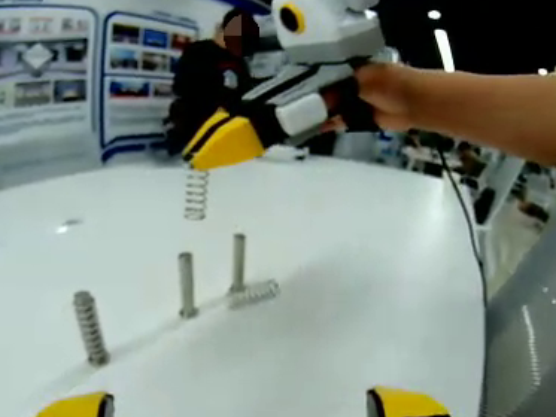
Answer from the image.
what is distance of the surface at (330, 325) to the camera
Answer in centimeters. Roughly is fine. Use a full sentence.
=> Relative to the camera, the surface at (330, 325) sits at a depth of 26 cm.
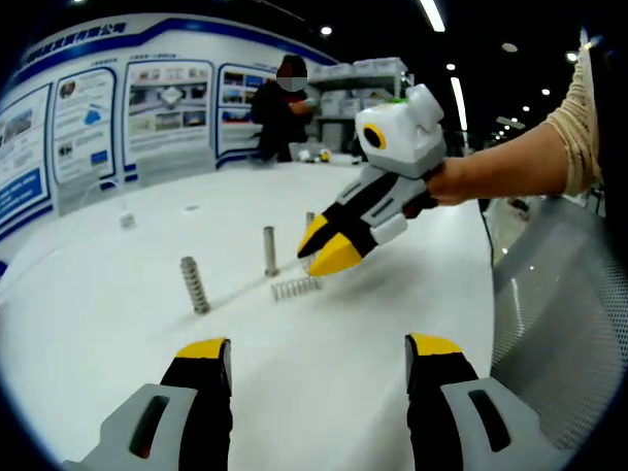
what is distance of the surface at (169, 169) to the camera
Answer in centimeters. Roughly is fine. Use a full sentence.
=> Relative to the camera, the surface at (169, 169) sits at a depth of 88 cm.
